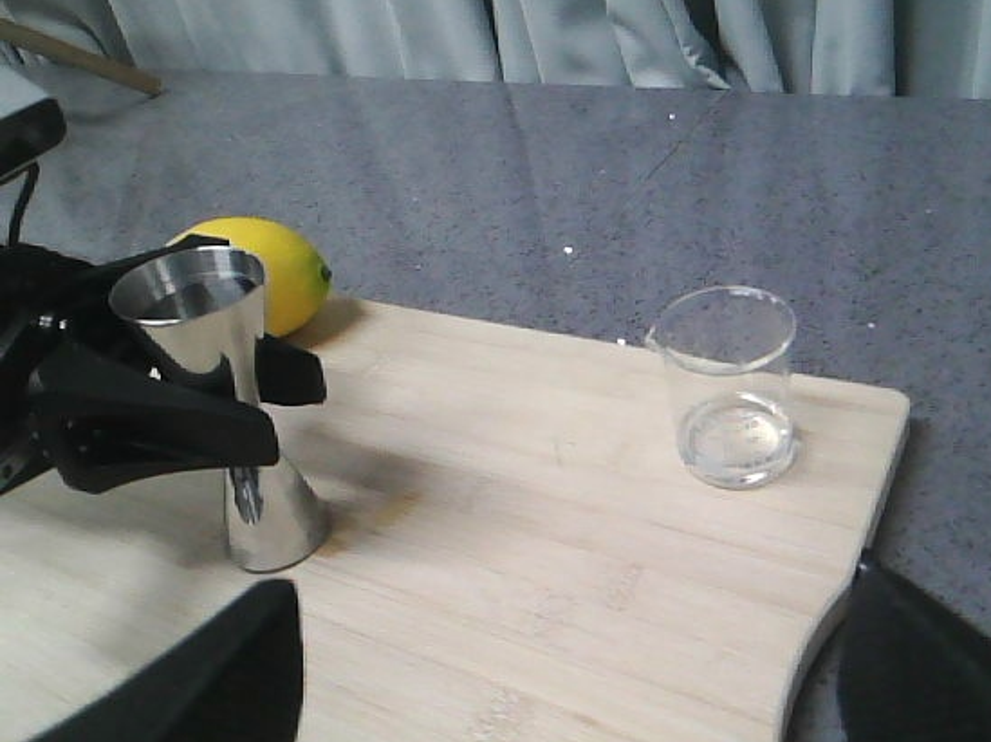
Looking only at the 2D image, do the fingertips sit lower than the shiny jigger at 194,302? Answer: Yes.
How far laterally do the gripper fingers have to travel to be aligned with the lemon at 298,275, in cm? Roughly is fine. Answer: 13 centimetres left.
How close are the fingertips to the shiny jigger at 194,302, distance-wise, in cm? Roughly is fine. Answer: 23 centimetres.
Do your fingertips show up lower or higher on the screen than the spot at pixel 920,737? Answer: Higher.
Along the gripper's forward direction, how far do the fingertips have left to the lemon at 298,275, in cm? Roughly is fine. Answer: 33 centimetres.
